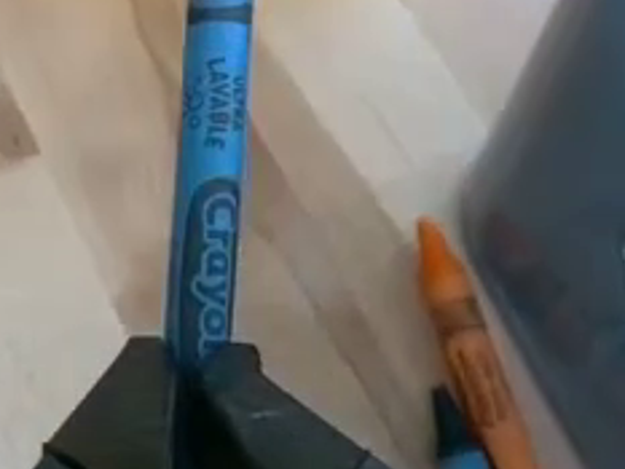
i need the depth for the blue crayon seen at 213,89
about 0.106 m

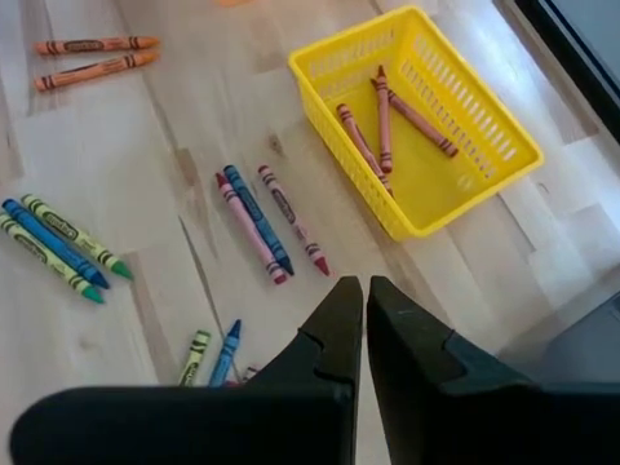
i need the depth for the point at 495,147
about 0.295 m

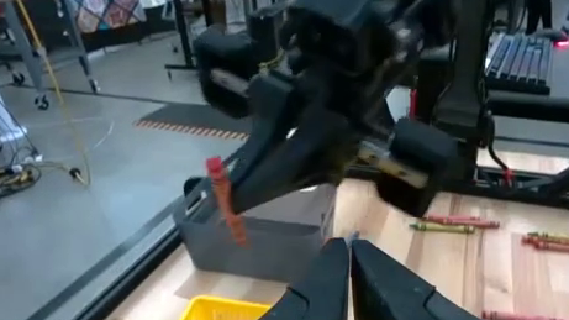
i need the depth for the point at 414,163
about 0.226 m

